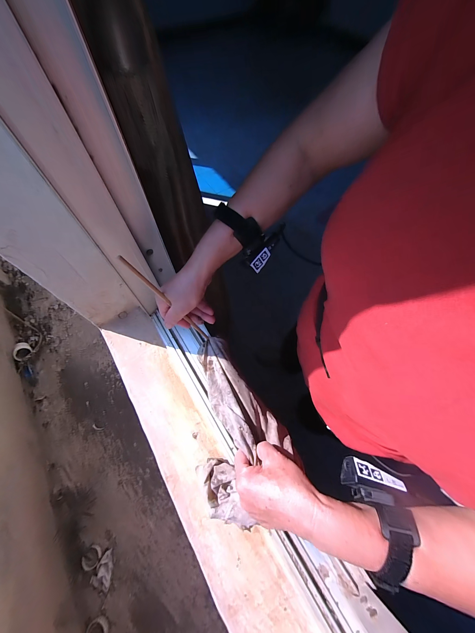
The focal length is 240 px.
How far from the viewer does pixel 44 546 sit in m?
1.027

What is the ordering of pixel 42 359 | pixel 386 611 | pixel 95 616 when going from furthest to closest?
pixel 42 359
pixel 95 616
pixel 386 611

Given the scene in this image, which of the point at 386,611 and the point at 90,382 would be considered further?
the point at 90,382

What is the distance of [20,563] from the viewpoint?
3.084 feet

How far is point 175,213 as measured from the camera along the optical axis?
477mm

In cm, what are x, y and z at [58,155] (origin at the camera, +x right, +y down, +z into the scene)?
(-17.2, -15.6, 22.9)

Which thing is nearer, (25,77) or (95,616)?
(25,77)

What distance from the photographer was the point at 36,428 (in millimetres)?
1313

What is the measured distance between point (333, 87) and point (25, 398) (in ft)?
6.062

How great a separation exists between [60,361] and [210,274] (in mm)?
1651

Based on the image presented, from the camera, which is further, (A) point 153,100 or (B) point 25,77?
(A) point 153,100

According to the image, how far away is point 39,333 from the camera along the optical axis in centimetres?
160.4

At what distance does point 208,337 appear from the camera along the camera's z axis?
0.472 meters

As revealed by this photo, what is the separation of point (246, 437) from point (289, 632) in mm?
256

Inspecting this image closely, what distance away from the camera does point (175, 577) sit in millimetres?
1025

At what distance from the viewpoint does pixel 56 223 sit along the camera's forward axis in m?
0.321

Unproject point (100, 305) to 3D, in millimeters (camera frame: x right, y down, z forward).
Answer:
(-278, -23, 479)

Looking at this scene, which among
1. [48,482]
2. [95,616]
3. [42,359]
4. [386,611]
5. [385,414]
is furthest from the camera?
[42,359]

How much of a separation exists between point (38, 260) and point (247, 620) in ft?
1.903

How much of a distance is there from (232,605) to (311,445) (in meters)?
0.916

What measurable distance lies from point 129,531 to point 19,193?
57.30 inches

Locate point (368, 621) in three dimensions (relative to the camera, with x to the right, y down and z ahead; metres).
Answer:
(0.151, 0.351, 0.272)

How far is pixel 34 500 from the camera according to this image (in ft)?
3.588
